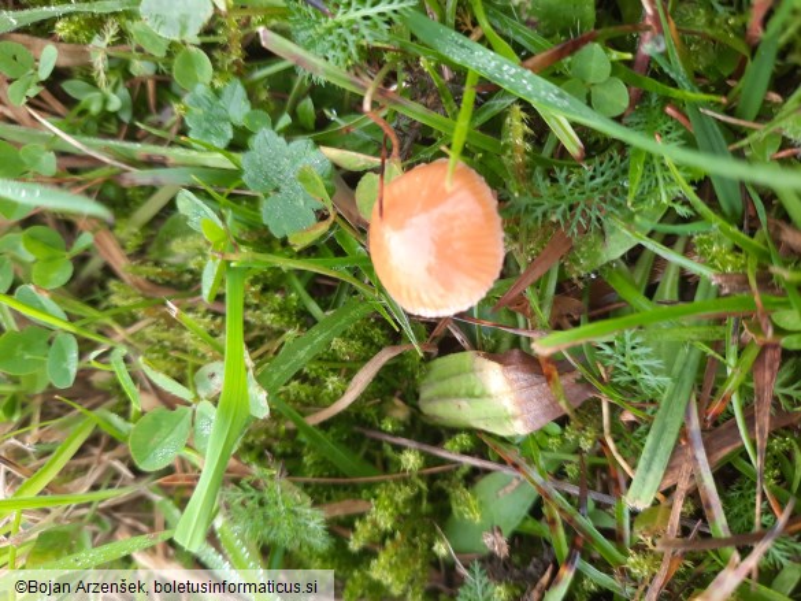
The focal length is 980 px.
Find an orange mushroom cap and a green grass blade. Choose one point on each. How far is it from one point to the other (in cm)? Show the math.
Orange mushroom cap: pixel (437, 240), depth ≈ 15.4 cm
Green grass blade: pixel (222, 423), depth ≈ 17.1 cm
Gap across the image ≈ 4.8 cm
Depth gap = 17.1 - 15.4 = 1.7 cm
Straight-line distance = √(gap across the image² + depth gap²) = √(4.8² + 1.7²) = 5.1 cm
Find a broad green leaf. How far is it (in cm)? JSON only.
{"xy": [284, 178], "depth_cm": 17.8}
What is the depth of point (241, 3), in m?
0.179
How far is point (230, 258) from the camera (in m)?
0.171
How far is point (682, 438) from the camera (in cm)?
17.6
